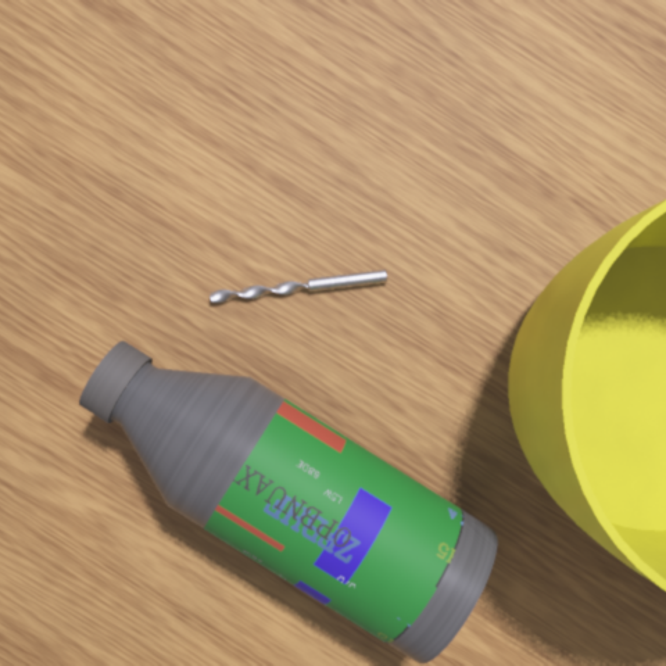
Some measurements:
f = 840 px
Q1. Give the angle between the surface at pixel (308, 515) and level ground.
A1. About 0°.

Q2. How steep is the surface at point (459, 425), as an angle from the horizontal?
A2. About 0°.

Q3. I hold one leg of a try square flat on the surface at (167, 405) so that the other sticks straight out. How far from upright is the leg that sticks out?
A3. About 30°.

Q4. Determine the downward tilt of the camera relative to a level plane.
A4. About 87°.

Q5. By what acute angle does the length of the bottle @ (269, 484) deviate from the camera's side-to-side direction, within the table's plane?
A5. About 32°.

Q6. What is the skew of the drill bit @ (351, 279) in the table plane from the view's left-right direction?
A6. About 7°.

